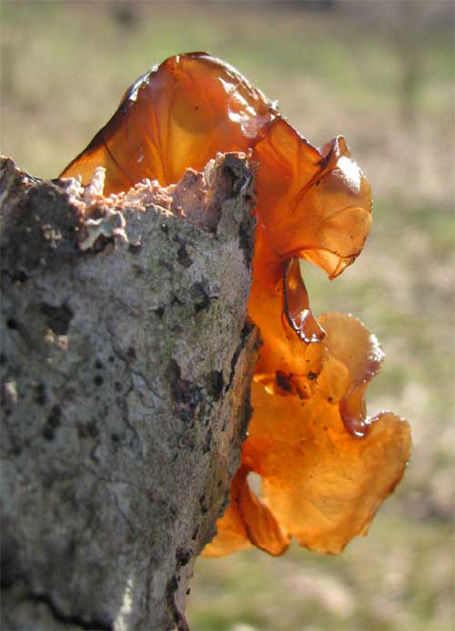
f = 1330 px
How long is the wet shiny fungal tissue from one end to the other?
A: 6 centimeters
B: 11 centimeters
A
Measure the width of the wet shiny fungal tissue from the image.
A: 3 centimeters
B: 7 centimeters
A
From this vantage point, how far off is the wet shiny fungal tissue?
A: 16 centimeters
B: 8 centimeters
A
